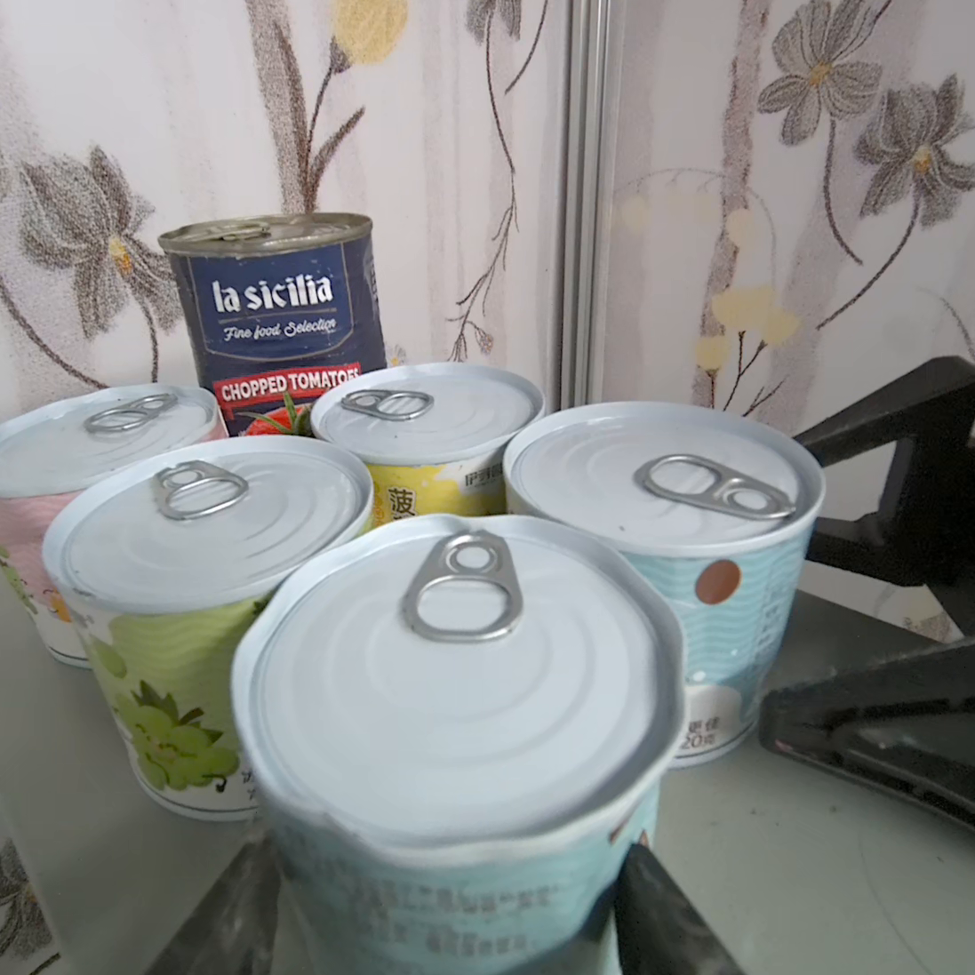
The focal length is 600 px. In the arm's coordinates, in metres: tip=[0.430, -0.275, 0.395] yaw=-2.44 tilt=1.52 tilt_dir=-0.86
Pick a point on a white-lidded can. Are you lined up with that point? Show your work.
White-lidded can: at (459, 668)
Spot straight below the gripper: (440, 865)
Offset right in the image ~ 0.005 m
Offset up in the image ~ 0.015 m
Image right, in the arm's axes = (cos(yaw), sin(yaw)) = (cos(-2.44), sin(-2.44)) = (-0.764, -0.645)
Image up, in the arm's axes = (-sin(yaw), cos(yaw)) = (0.645, -0.764)
Move = offset right * image right + offset up * image up = 0.005 * (-0.764, -0.645) + 0.015 * (0.645, -0.764) = (0.006, -0.015) m
New position = tip + move = (0.430, -0.275) + (0.006, -0.015) = (0.436, -0.290) m
Length of the move = sqrt(0.006**2 + (-0.015)**2) = 0.016 m
Lined up (within 0.02 m)? 0.016 < 0.02, so yes
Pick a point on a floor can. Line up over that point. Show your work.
Floor can: at (169, 554)
Spot straight below the gripper: (440, 865)
Offset right in the image ~ -0.058 m
Offset up in the image ~ 0.054 m
Image right, in the arm's axes = (cos(yaw), sin(yaw)) = (cos(-2.44), sin(-2.44)) = (-0.764, -0.645)
Image up, in the arm's axes = (-sin(yaw), cos(yaw)) = (0.645, -0.764)
Move = offset right * image right + offset up * image up = -0.058 * (-0.764, -0.645) + 0.054 * (0.645, -0.764) = (0.079, -0.004) m
New position = tip + move = (0.430, -0.275) + (0.079, -0.004) = (0.509, -0.279) m
Length of the move = sqrt(0.079**2 + (-0.004)**2) = 0.079 m
Already lined up (within 0.02 m)? 0.079 >= 0.02, so no
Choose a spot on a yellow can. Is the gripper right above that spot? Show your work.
Yellow can: at (429, 420)
Spot straight below the gripper: (440, 865)
Offset right in the image ~ -0.001 m
Offset up in the image ~ 0.120 m
Image right, in the arm's axes = (cos(yaw), sin(yaw)) = (cos(-2.44), sin(-2.44)) = (-0.764, -0.645)
Image up, in the arm's axes = (-sin(yaw), cos(yaw)) = (0.645, -0.764)
Move = offset right * image right + offset up * image up = -0.001 * (-0.764, -0.645) + 0.120 * (0.645, -0.764) = (0.078, -0.091) m
New position = tip + move = (0.430, -0.275) + (0.078, -0.091) = (0.508, -0.366) m
Length of the move = sqrt(0.078**2 + (-0.091)**2) = 0.120 m
Lined up (within 0.02 m)? 0.120 >= 0.02, so no
